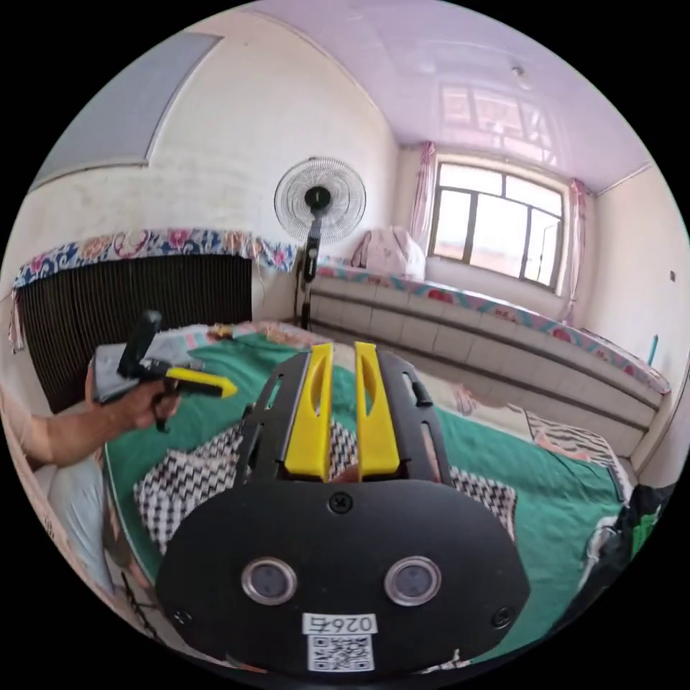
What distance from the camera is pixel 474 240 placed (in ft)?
8.141

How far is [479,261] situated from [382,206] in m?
1.678

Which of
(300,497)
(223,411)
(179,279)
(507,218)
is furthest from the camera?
(507,218)

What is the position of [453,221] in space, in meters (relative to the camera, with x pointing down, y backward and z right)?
(-2.050, -2.525, 1.651)

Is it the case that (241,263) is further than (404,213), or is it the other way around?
(404,213)

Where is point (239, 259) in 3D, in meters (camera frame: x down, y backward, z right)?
(-0.571, -1.065, -0.655)

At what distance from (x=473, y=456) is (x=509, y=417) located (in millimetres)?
358

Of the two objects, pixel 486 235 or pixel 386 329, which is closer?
pixel 386 329

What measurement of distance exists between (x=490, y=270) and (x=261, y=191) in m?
3.104

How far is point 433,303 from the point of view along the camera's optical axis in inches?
50.03

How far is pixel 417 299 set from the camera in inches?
51.45

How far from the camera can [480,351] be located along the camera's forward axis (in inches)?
47.72

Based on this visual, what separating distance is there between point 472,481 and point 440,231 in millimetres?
3397

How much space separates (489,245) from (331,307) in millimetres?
2755

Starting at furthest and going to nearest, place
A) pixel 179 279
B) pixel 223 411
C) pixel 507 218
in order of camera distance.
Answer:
pixel 507 218
pixel 179 279
pixel 223 411

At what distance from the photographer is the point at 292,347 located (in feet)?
3.137

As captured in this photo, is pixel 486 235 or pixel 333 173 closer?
pixel 333 173

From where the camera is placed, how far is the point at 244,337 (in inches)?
38.27

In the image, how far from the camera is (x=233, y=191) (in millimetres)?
918

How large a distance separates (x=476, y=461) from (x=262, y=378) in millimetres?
745

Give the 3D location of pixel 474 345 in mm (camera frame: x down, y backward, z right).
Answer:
(-56, -1222, 859)

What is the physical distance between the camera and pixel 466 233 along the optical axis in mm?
2494

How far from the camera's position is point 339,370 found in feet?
2.639
